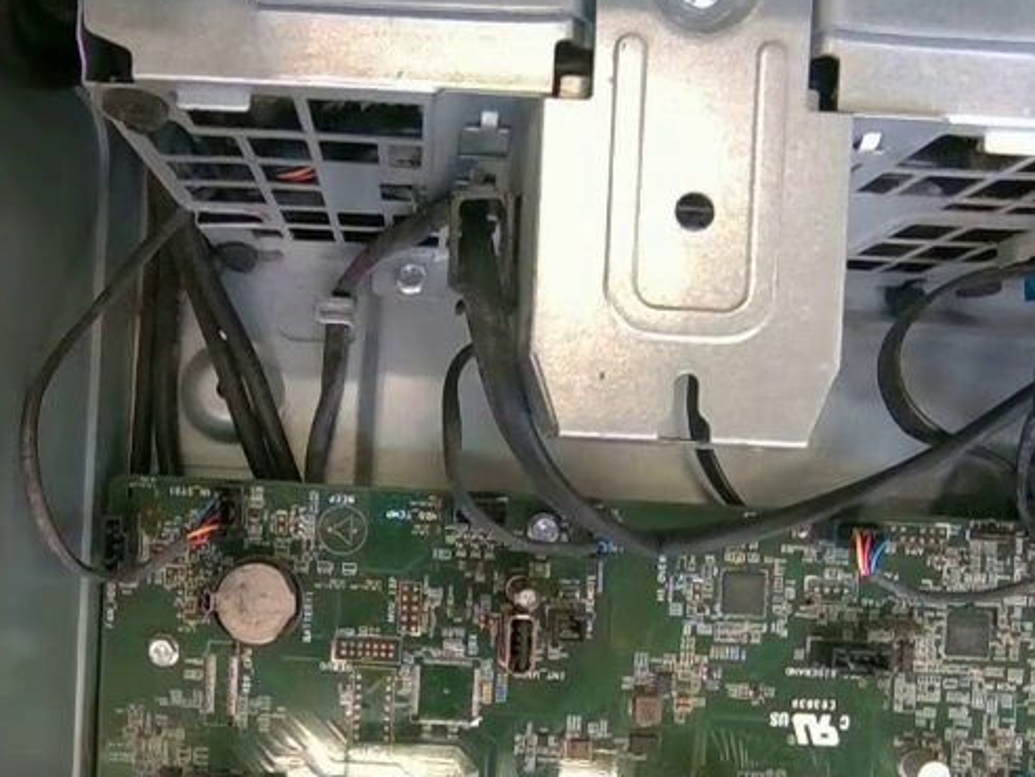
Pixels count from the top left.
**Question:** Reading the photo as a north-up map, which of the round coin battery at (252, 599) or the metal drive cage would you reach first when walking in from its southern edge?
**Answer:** The round coin battery.

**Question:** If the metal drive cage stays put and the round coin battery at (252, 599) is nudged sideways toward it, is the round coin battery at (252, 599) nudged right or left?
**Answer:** Right.

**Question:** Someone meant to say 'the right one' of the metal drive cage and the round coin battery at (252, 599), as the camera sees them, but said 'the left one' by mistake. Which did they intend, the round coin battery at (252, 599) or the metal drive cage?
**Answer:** The metal drive cage.

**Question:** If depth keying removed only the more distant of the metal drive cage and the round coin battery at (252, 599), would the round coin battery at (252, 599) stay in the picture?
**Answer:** No.

